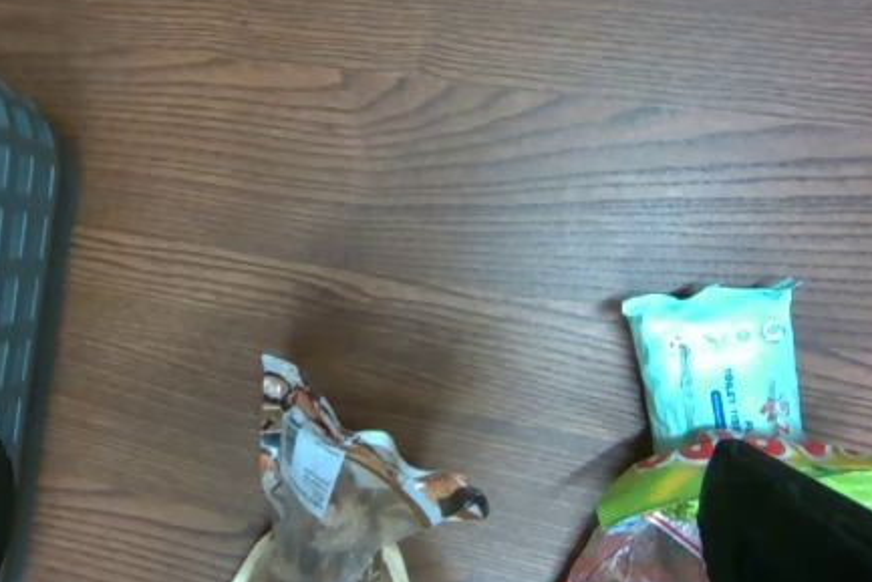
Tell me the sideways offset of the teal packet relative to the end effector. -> 18.3 cm right
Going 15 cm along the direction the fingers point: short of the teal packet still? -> yes
